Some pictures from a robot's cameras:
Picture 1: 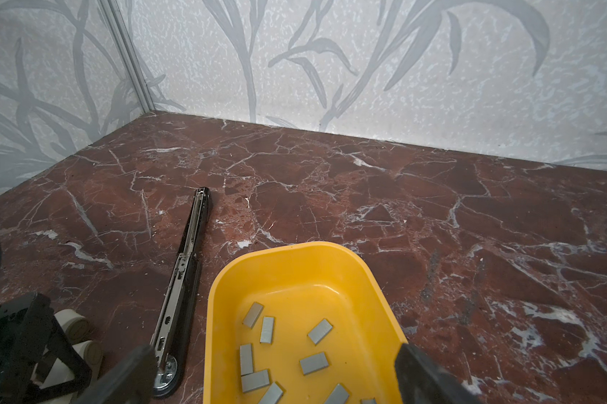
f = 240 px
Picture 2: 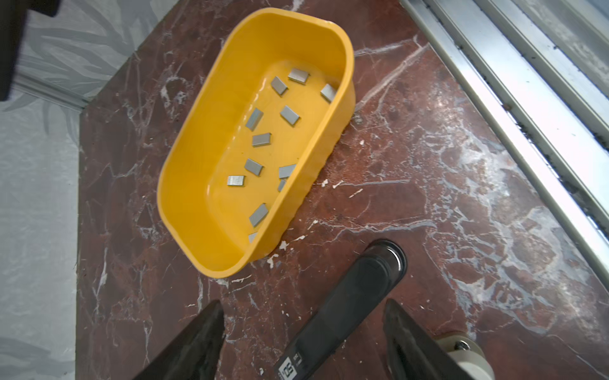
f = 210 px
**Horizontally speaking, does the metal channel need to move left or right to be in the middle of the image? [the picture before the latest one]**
Right.

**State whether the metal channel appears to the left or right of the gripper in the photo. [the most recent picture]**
Right.

